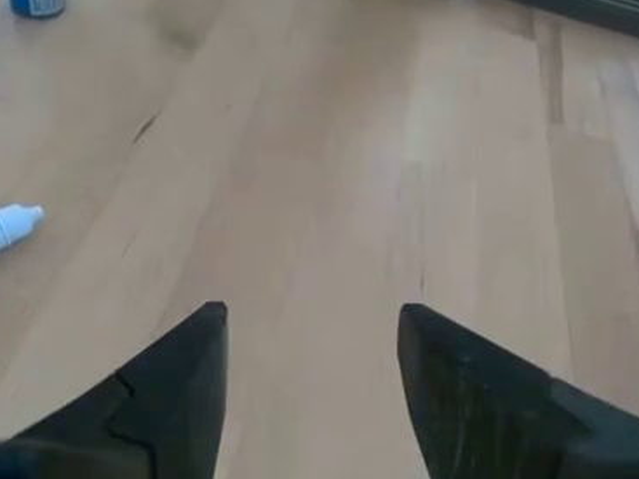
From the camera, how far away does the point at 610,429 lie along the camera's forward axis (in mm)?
67

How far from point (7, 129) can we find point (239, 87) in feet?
0.44

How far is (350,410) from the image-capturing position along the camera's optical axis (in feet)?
0.76

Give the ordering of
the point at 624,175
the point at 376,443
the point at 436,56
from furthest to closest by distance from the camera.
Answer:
the point at 436,56 → the point at 624,175 → the point at 376,443

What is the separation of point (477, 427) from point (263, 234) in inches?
8.06

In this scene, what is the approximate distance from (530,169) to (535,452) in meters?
0.32

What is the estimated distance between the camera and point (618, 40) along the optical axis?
0.50m

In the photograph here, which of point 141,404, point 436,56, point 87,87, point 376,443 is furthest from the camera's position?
point 436,56

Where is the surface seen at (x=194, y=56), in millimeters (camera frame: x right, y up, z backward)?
(-80, 116, -354)

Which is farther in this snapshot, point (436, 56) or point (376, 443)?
point (436, 56)

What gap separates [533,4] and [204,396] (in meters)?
0.51

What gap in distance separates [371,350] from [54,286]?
0.14 meters

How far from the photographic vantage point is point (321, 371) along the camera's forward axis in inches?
9.35

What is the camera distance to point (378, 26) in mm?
427

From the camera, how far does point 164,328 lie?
232mm

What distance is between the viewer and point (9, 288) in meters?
0.22

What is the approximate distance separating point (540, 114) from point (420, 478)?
276mm

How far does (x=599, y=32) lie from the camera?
50.0 centimetres

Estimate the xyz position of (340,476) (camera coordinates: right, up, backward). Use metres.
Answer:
(0.007, -0.089, -0.212)

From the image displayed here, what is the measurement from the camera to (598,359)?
0.28 meters

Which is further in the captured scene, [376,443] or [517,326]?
[517,326]

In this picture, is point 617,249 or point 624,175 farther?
point 624,175

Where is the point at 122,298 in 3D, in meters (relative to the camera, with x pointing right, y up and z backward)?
(-0.085, -0.026, -0.235)
